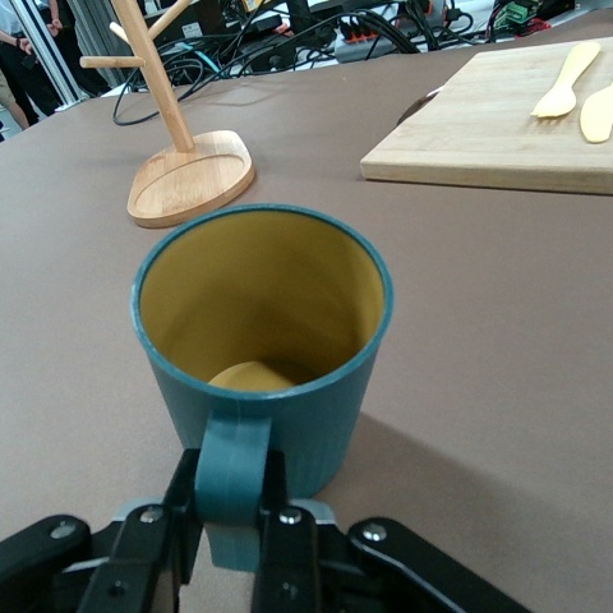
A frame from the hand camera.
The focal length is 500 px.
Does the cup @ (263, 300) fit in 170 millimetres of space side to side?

yes

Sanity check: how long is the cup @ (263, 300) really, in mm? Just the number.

110

